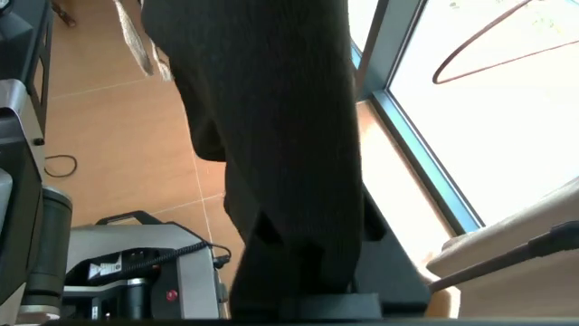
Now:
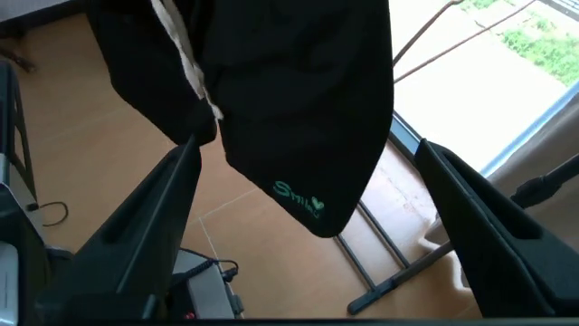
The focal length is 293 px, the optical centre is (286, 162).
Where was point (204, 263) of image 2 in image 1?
[198, 243]
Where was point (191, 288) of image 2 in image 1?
[180, 266]
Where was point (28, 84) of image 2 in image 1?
[65, 38]
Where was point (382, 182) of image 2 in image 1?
[394, 200]
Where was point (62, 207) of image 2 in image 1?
[72, 161]
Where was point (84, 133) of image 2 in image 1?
[107, 94]
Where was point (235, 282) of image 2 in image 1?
[225, 270]
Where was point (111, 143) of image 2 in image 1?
[131, 109]
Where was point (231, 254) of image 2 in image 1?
[225, 242]
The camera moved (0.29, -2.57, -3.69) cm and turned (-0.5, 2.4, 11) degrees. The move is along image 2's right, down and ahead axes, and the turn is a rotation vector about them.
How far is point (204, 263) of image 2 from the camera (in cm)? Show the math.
In image 1: (198, 243)
Lens distortion: small
Without the rotation = (198, 243) rotated by (0.5, -2.4, -11) degrees = (202, 258)
Parallax in y = 258 - 263 = -5 px, too small to triangulate
Depth ~ 90.1 cm
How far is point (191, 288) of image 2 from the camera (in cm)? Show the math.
In image 1: (180, 266)
Lens distortion: small
Without the rotation = (180, 266) rotated by (0.5, -2.4, -11) degrees = (188, 284)
Parallax in y = 284 - 288 = -4 px, too small to triangulate
Depth ~ 87.3 cm
